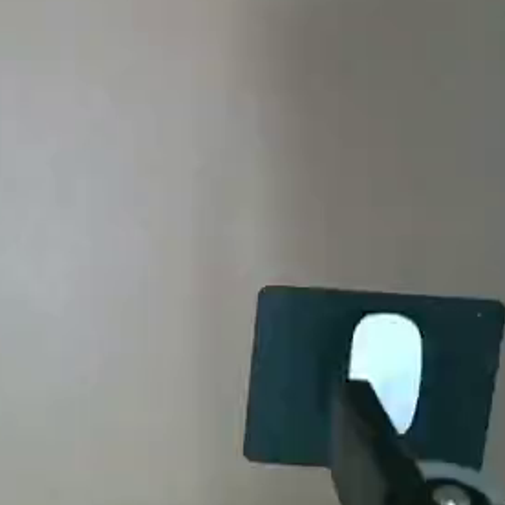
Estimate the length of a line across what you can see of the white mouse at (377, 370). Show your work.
Real size: about 5.8 cm
Endpoints: (350, 368), (419, 375)
Apparent size = sqrt((419 - 350)^2 + (375 - 368)^2) = 69 px
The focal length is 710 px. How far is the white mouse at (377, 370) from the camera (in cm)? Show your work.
Depth = focal length * real size / apparent size = 710 * 5.8 / 69 = 59.7 cm
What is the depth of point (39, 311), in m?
0.602
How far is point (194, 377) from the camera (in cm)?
60.8
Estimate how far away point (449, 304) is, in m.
0.589
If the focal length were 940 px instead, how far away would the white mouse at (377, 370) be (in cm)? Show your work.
Depth = focal length * real size / apparent size = 940 * 5.8 / 69 = 79.0 cm
